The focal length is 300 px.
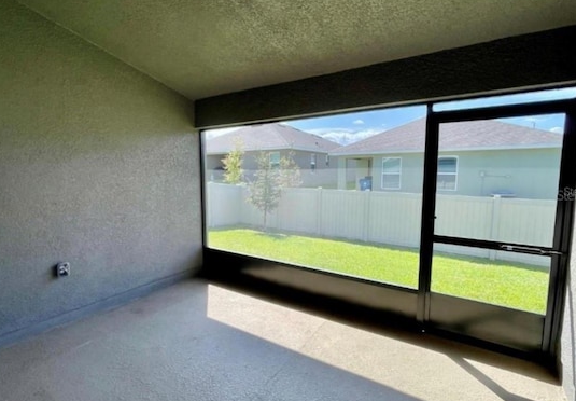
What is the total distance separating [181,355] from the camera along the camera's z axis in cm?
240

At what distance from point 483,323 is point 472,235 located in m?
0.73

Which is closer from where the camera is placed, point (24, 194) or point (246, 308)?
point (24, 194)

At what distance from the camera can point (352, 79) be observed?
9.15ft

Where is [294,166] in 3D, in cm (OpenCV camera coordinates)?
(7, -42, 373)

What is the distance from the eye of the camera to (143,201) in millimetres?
3475

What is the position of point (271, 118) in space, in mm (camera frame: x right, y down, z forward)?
(-188, -916, 3311)

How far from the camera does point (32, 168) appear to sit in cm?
253

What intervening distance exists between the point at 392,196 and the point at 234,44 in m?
2.04

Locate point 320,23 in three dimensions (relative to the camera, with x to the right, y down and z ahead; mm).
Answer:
(229, -1294, 2181)

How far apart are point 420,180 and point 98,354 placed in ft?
10.2

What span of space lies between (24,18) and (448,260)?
13.8 ft

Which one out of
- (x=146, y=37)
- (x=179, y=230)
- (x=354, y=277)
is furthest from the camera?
(x=179, y=230)

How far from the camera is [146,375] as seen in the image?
2.16 meters

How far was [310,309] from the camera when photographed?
3268 millimetres

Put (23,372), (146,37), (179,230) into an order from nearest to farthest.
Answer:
(23,372)
(146,37)
(179,230)

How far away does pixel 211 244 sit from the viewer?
430 cm

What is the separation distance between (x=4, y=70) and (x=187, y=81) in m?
1.61

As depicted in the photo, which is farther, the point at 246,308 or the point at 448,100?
the point at 246,308

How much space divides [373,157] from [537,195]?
1.29 metres

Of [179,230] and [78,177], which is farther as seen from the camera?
[179,230]

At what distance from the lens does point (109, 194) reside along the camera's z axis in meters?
3.13

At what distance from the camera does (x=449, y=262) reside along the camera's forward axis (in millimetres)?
2751
